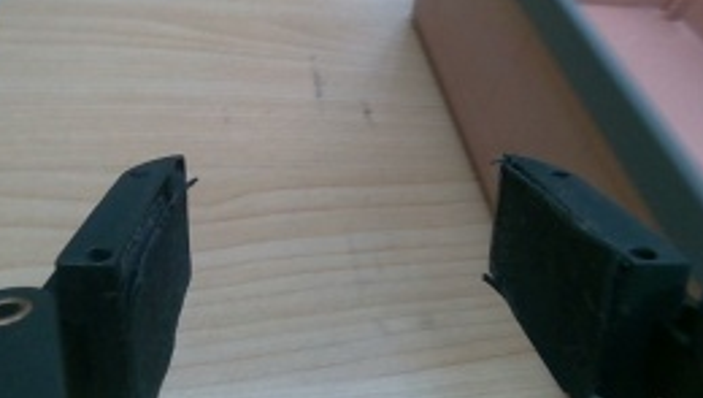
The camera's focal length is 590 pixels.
**Range to the spot at (363,217)? Use centimetres.**
23.0 centimetres

**How far from the camera would you say the spot at (631,47) is? Use centimetres.**
34.8 centimetres

**Which lies at the greater depth: the spot at (112,293) or the spot at (236,47)?**
The spot at (236,47)

**So is the spot at (39,66) further from the camera than 50 centimetres, would you say? (Y/N)**
N

**Give me the depth of the spot at (582,277). Use centimetres.**
8.2 centimetres

